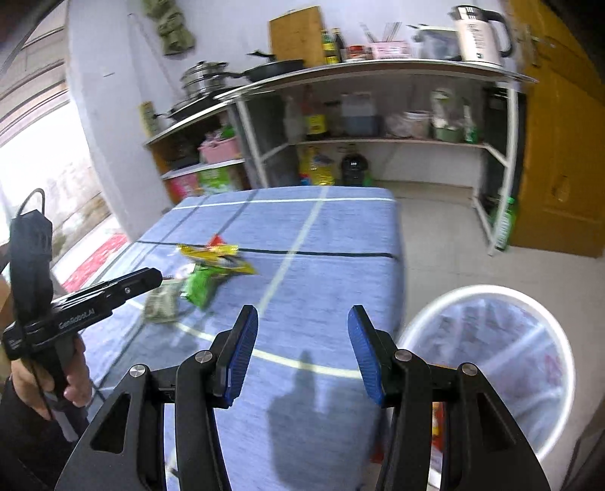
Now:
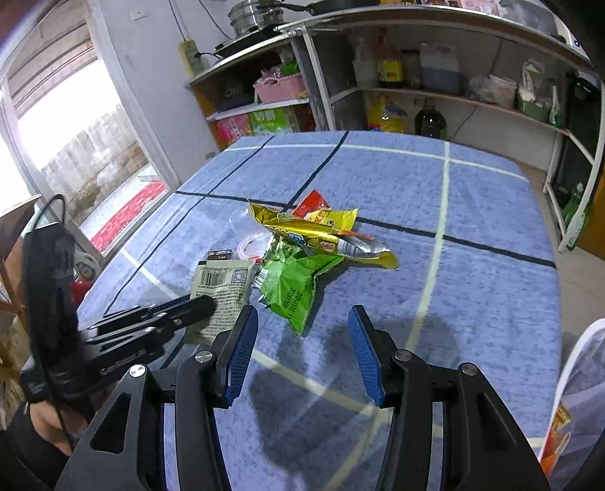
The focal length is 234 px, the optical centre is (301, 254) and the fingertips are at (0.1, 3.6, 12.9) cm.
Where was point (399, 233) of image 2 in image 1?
[266, 255]
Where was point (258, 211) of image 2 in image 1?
[183, 248]
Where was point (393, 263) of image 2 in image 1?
[251, 270]
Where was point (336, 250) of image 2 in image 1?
[220, 265]
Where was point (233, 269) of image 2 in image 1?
[170, 284]
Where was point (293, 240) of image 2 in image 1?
[203, 263]
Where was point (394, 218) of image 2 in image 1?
[265, 246]
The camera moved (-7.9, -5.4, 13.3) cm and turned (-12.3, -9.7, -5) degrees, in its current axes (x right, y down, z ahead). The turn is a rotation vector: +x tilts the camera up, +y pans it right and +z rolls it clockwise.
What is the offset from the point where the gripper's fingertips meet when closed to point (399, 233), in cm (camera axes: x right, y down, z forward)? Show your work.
In image 1: (266, 255)
Lens distortion: too large to triangulate
Depth by eye ≈ 19.9 cm
Right of the camera ≈ 9.0 cm
Down from the camera ≈ -1.9 cm
From the fingertips = (right, down, depth) - fingertips = (9.0, -1.9, 19.9) - (0.1, 3.6, 12.9) = (8.9, -5.5, 7.0) cm
Would closing now pinch that exact spot? no
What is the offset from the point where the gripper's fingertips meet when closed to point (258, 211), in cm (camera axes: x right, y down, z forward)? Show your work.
In image 1: (183, 248)
Lens distortion: too large to triangulate
Depth by eye ≈ 19.2 cm
Right of the camera = (x - centre x) · depth / focal length = (258 - 301) · 19.2 / 234 = -3.5 cm
Down from the camera = (y - centre y) · depth / focal length = (211 - 254) · 19.2 / 234 = -3.5 cm
From the fingertips = (right, down, depth) - fingertips = (-3.5, -3.5, 19.2) - (0.1, 3.6, 12.9) = (-3.6, -7.1, 6.3) cm
Would closing now pinch that exact spot? no
